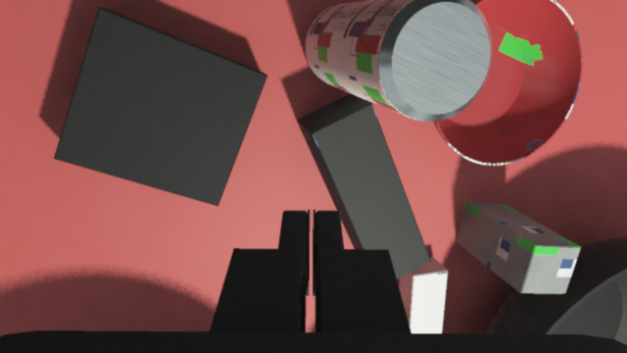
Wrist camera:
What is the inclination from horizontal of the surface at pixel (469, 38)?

0 deg

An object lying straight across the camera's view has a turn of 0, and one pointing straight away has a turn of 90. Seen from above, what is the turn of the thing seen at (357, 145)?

67 deg

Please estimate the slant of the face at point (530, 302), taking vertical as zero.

16 deg

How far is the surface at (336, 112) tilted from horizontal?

90 deg

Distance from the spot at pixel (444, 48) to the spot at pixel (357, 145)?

11.1 centimetres

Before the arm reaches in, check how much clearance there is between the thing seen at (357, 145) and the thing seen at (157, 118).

3.5 centimetres

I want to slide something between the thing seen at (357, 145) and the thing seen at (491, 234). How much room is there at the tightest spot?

4.7 centimetres

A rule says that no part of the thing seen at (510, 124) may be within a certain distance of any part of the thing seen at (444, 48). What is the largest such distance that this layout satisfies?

2.3 centimetres

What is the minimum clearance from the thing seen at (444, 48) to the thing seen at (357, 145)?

0.6 centimetres

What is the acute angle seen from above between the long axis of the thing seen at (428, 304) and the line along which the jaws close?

89 deg

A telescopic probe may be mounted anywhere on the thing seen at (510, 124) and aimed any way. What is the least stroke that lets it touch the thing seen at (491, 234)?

4.2 centimetres

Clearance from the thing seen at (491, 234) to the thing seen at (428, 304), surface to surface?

2.3 centimetres

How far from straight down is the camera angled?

23 deg

